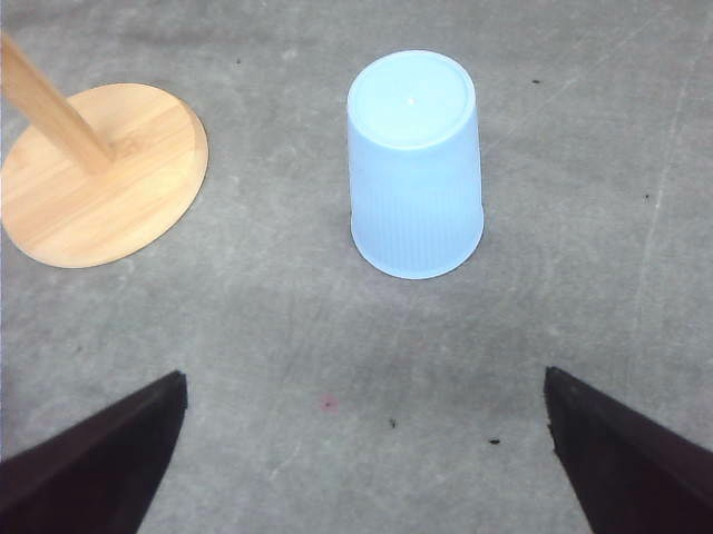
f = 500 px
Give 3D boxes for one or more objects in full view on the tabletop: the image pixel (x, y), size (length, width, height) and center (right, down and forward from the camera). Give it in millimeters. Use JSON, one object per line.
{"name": "light blue plastic cup", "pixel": [413, 141], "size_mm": [68, 68, 109], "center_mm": [28, -42, 267]}

